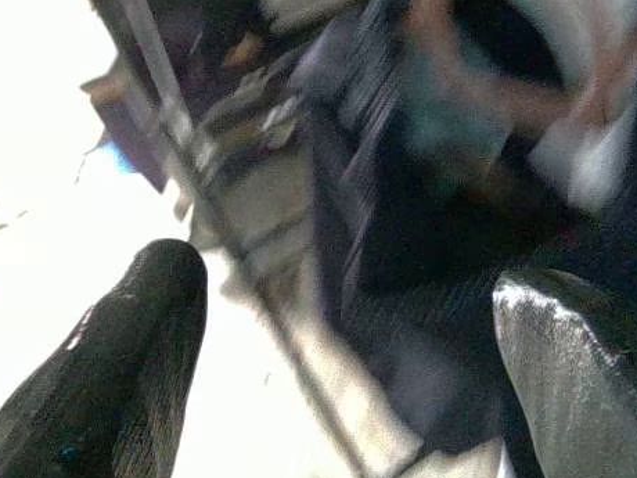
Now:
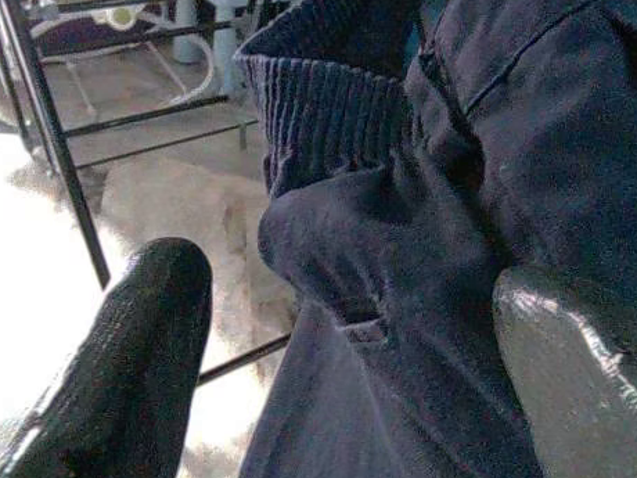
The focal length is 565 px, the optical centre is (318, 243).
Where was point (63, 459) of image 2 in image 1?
on the gripper
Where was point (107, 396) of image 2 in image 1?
on the gripper
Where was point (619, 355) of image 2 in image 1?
on the gripper
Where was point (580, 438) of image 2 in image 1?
on the gripper
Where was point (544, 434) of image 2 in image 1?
on the gripper
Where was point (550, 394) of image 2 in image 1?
on the gripper
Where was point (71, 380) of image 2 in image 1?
on the gripper
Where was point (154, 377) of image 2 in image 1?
on the gripper
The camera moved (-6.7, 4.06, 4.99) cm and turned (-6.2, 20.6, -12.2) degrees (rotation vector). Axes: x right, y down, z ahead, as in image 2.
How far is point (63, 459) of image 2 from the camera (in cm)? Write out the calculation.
Match in image 1: it moves with the camera, so can't triangulate
Estimated depth ~ 5.6 cm
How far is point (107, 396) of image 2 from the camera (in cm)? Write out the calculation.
Match in image 1: it moves with the camera, so can't triangulate
Estimated depth ~ 6.1 cm
